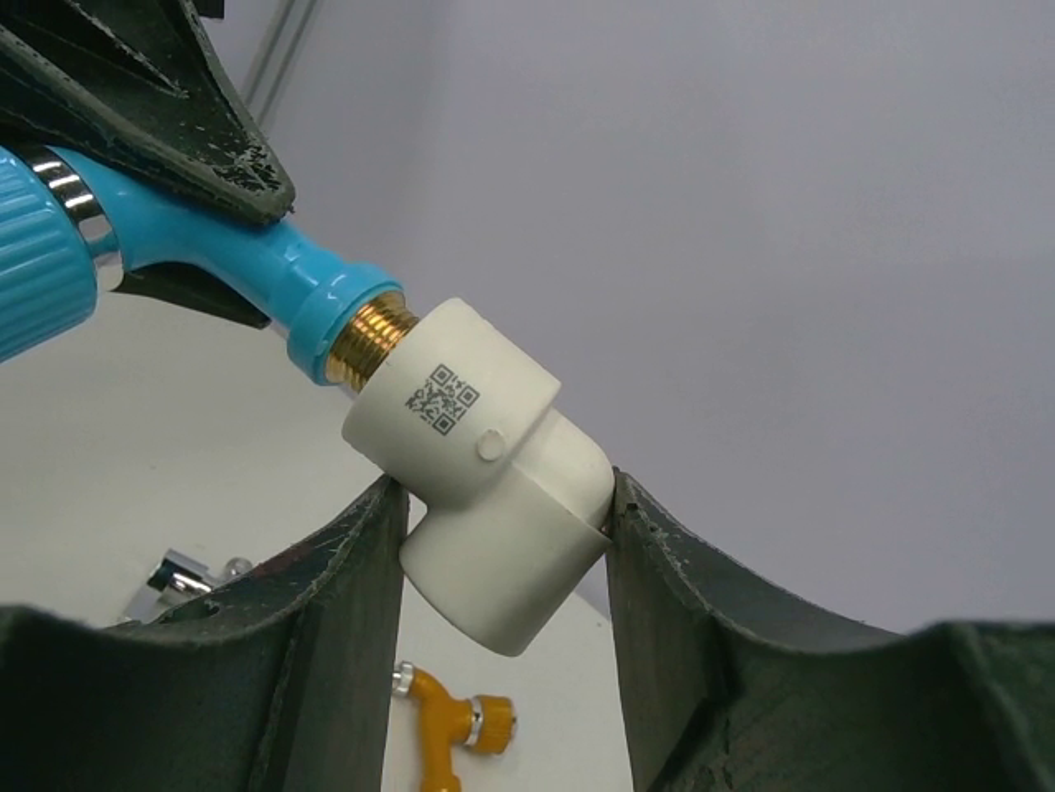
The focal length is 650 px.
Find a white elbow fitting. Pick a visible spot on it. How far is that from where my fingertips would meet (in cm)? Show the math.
Where the fingertips would meet: at (511, 489), depth ~ 14.9 cm
White elbow fitting: at (455, 416), depth ~ 11.7 cm
Forward = object depth - fingertip depth = 11.7 - 14.9 = -3.2 cm
Right of the fingertips ~ -0.9 cm
Down from the fingertips ~ -1.7 cm
Straight-line distance = sqrt(forward**2 + right**2 + down**2) = sqrt((-3.2)**2 + (-0.9)**2 + (-1.7)**2) = 3.7 cm
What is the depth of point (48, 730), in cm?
3.8
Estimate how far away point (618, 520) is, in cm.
12.3
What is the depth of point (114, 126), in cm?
12.0
